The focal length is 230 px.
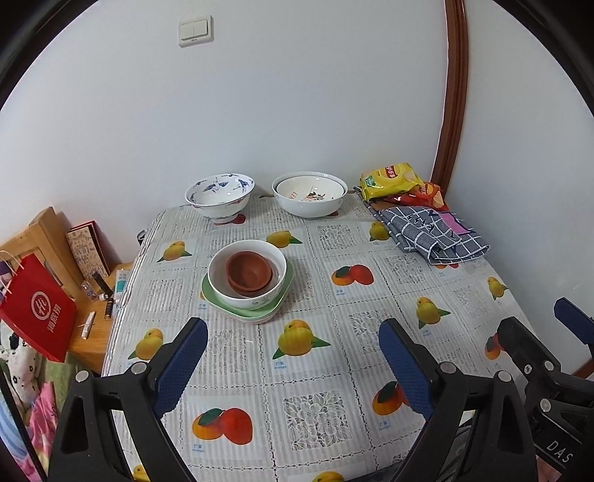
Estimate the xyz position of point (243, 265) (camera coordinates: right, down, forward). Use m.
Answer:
(-0.082, 0.013, 0.363)

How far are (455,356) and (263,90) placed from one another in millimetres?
720

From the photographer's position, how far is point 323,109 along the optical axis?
0.53 metres

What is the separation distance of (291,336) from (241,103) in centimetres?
56.3

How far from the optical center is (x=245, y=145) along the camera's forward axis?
0.57 m

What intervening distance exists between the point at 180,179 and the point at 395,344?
679mm

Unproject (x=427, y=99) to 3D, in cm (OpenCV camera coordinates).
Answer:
(44.3, -52.8, 52.2)

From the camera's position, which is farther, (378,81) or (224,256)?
(378,81)

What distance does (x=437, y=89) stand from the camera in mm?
495

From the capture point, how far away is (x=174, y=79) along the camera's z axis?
0.39 meters

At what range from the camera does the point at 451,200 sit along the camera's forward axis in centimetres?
69.2

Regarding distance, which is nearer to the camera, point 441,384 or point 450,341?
point 441,384

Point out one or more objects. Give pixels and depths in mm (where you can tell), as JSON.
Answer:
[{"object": "folded checked cloth", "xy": [434, 237]}, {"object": "table", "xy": [334, 370], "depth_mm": 291}, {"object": "red bag", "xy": [37, 318]}, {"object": "large white bowl", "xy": [310, 196]}, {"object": "blue-patterned bowl", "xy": [220, 196], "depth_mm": 604}]

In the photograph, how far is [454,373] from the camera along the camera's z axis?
0.211 feet

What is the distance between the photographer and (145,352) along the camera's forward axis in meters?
0.29

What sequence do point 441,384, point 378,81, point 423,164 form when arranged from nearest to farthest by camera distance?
point 441,384, point 378,81, point 423,164

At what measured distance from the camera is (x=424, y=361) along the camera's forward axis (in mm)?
75

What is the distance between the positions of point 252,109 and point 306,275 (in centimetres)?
45.2
